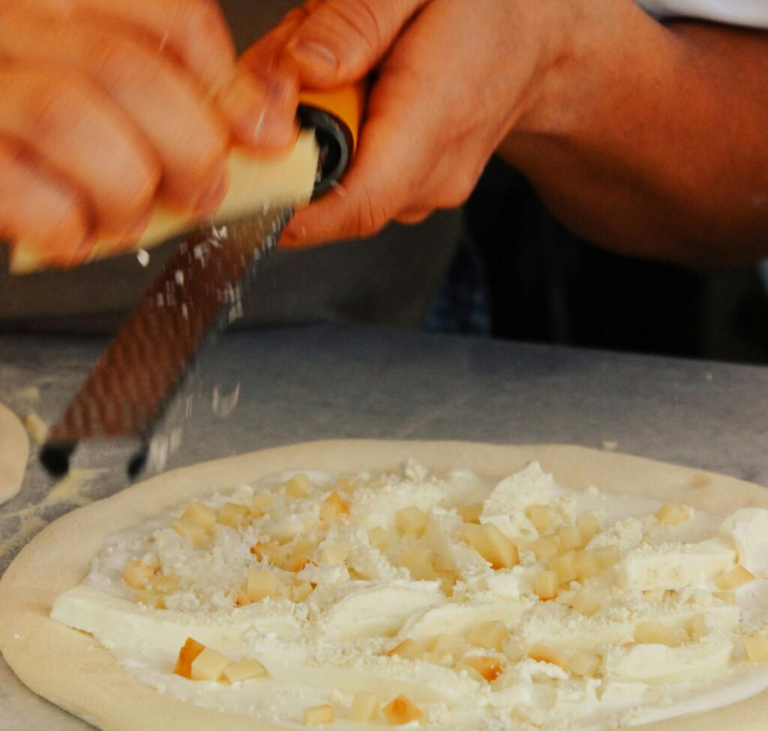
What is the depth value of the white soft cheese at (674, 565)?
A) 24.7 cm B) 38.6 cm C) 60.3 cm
C
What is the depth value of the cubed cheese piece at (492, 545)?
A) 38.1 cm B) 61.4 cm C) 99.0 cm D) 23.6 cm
B
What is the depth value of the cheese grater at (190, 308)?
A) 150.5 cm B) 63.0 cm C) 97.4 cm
B
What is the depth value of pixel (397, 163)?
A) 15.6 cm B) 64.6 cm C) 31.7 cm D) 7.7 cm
B
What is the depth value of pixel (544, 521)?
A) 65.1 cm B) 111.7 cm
A
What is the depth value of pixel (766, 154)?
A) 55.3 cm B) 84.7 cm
B
